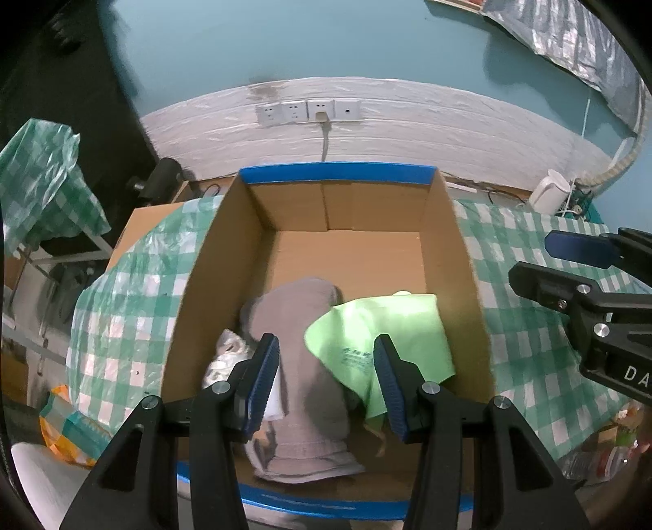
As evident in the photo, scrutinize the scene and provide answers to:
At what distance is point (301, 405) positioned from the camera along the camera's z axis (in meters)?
0.172

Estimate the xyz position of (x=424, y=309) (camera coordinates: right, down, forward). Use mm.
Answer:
(99, 34, 233)

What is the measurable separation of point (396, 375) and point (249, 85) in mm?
853

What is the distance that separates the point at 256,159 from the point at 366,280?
78.6 cm

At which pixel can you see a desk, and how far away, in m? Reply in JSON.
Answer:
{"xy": [530, 326], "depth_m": 0.248}

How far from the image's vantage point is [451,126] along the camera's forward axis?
0.662 metres

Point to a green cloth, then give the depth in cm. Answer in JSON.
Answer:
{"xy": [387, 326], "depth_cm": 21.8}

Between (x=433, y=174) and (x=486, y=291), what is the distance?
0.510 ft

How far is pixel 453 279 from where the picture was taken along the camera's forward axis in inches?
7.92

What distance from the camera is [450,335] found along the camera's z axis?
198mm

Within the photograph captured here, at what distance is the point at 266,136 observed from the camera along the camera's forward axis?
77.3 centimetres

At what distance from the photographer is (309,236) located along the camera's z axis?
0.337 meters

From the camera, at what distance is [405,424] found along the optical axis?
6.5 centimetres

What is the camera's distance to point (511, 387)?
0.206m

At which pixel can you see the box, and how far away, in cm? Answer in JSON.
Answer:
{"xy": [228, 261], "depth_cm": 25.2}

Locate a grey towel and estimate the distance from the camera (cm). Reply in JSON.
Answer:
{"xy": [306, 367], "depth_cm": 18.9}

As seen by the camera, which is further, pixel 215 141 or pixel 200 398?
pixel 215 141

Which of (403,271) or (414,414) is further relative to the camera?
(403,271)

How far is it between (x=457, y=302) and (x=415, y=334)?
1.90 inches

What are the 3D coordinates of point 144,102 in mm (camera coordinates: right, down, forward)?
(-665, -638, 575)

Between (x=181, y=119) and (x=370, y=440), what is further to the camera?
(x=181, y=119)
